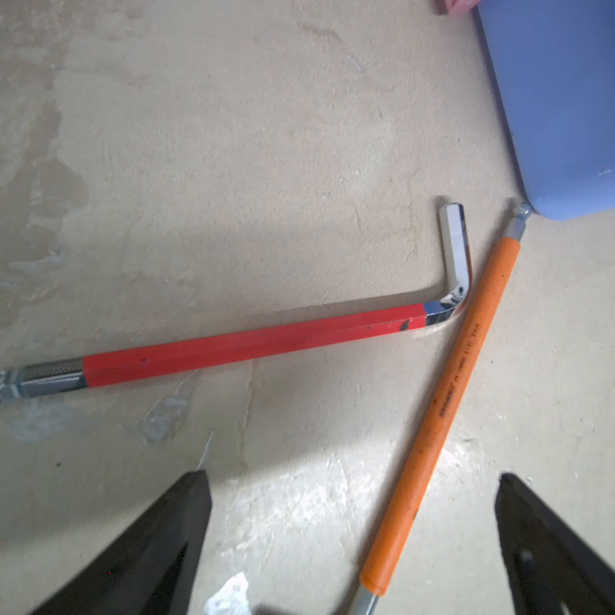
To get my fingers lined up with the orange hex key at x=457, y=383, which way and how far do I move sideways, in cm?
5.0 cm to the right or so.
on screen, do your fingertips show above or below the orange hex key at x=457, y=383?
In the shot, the fingertips are below the orange hex key at x=457, y=383.
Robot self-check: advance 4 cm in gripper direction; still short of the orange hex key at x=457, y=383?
Yes.
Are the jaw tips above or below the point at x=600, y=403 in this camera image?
The jaw tips appear below the point at x=600, y=403 in the camera image.
